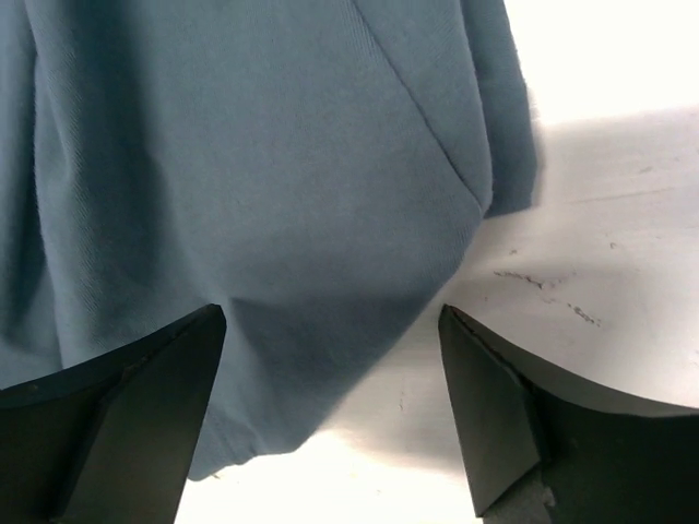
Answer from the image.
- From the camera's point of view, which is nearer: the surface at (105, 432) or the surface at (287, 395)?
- Looking at the surface at (105, 432) and the surface at (287, 395), the camera sits closer to the surface at (105, 432).
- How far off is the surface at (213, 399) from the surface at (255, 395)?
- A straight line from the surface at (255, 395) to the surface at (213, 399) would be 0.9 in long.
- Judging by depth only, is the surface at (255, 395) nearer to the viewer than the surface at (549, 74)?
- nope
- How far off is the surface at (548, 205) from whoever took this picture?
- Measured from the camera, the surface at (548, 205) is 5.0 in away.
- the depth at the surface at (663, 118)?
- The surface at (663, 118) has a depth from the camera of 4.4 in.
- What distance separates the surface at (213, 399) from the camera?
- The camera is separated from the surface at (213, 399) by 7.1 in.
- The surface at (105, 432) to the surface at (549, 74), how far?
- Straight-line distance, the surface at (105, 432) to the surface at (549, 74): 5.3 in.
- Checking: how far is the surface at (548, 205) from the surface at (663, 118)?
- The vector from the surface at (548, 205) to the surface at (663, 118) has a length of 1.4 in.
